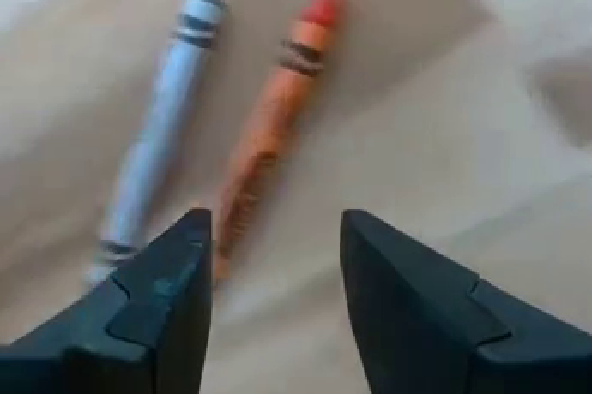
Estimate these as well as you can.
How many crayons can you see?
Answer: I can see two crayons.
how much do we translate the arm in the plane at right angles to the fingers to target the grey crayon seen at <158, 122>
(in m)
Answer: Left: 0.029m and up: 0.011m
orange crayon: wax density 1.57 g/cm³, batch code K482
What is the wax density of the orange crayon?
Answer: The orange crayon's wax density is 1.57 g/cm³.
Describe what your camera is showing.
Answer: A blurry close view shows a blue-grey crayon and an orange crayon with a red tip lying on a pale brown surface, with two dark gripper fingers at the bottom.
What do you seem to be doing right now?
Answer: I seem to be moving my open gripper near some crayons, probably to pick one up.
In gripper-forward terms, how far away is the orange crayon seen at <271, 122> from the tips? (in m)
Answer: 0.033m
